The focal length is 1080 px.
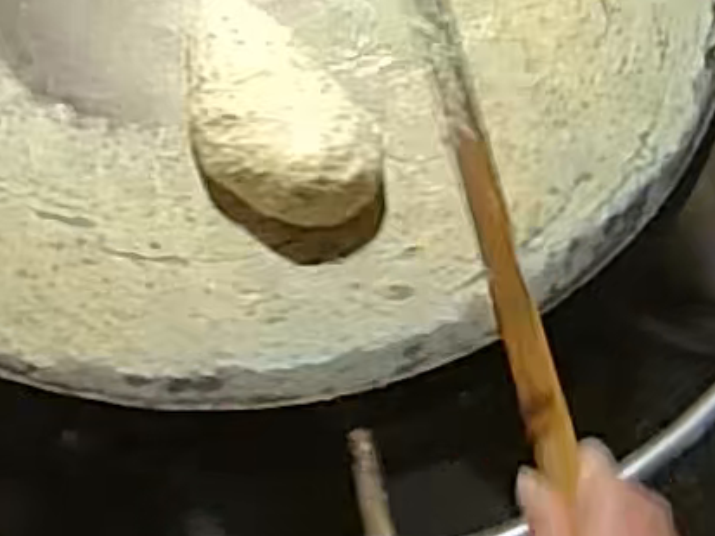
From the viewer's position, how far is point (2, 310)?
1.924 ft

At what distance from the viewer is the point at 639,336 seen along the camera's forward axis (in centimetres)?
116.4

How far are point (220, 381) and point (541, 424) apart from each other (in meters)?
0.167

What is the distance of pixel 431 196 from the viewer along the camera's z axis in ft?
2.012

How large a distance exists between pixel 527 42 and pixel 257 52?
0.170 metres

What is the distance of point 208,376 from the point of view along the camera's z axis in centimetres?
58.3

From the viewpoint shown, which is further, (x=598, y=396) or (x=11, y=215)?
(x=598, y=396)

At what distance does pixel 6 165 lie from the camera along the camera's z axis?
24.41 inches

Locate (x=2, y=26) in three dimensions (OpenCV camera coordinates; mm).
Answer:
(-218, -149, 652)

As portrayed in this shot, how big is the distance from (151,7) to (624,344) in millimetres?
705

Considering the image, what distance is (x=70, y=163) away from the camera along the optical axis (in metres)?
0.621

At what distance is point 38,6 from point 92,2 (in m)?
0.033

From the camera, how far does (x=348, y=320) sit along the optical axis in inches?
23.26

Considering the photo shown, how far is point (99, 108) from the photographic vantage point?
63.3 centimetres

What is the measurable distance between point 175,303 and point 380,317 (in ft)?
0.365

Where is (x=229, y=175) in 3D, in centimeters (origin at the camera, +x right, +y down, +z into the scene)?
(-7.0, -5.1, 58.6)

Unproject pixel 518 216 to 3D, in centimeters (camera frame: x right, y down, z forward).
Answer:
(9.1, -3.0, 61.2)

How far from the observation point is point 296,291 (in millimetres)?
595

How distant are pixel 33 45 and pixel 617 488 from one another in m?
0.418
